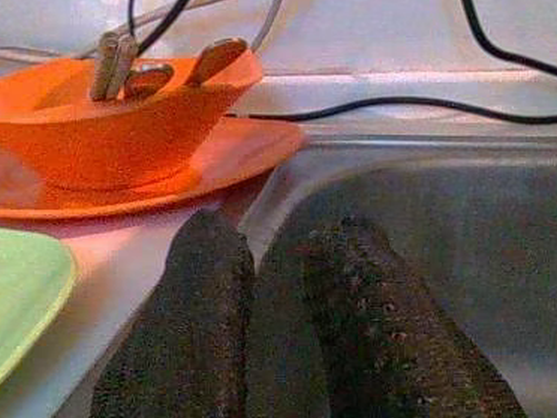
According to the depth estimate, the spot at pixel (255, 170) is 33.5 cm from the camera.
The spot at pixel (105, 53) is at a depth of 22.4 cm.
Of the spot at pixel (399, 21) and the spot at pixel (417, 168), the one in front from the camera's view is the spot at pixel (417, 168).
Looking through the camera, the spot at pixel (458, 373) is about 6.6 cm away.
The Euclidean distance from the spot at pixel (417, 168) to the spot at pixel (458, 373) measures 34.6 cm.
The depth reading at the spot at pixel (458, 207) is 40.5 cm.
